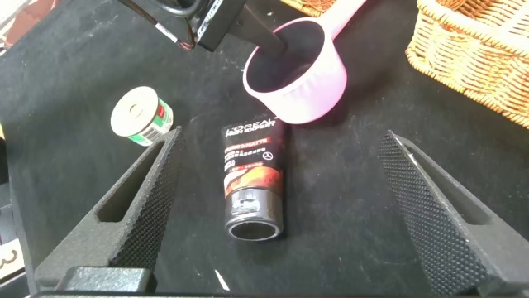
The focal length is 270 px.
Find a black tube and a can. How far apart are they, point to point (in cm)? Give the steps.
Black tube: pixel (254, 137), depth ~ 26.2 cm
Can: pixel (142, 114), depth ~ 30.9 cm
Gap across the image ~ 13.4 cm
Depth gap = 30.9 - 26.2 = 4.7 cm
Total distance = sqrt(gap across the image**2 + depth gap**2) = sqrt(13.4**2 + 4.7**2) = 14.2 cm
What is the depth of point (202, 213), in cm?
27.4
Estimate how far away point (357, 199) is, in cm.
23.0
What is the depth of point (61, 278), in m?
0.060
